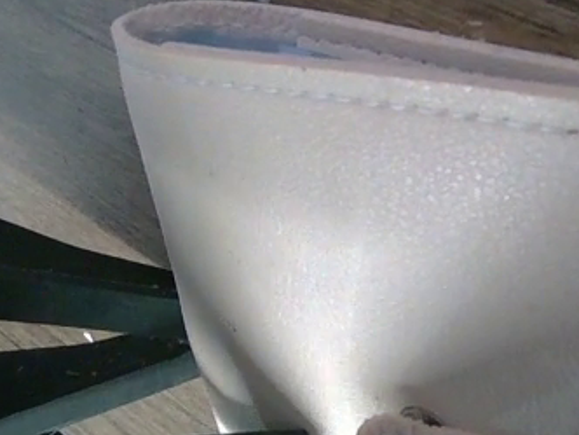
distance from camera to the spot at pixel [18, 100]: 15 centimeters
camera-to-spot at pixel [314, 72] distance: 7 centimeters
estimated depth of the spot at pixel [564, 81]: 7 centimeters
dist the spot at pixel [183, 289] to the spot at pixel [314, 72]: 5 centimeters
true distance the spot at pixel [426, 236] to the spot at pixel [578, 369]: 2 centimeters
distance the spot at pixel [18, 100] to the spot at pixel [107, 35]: 4 centimeters
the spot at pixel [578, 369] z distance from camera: 7 centimeters
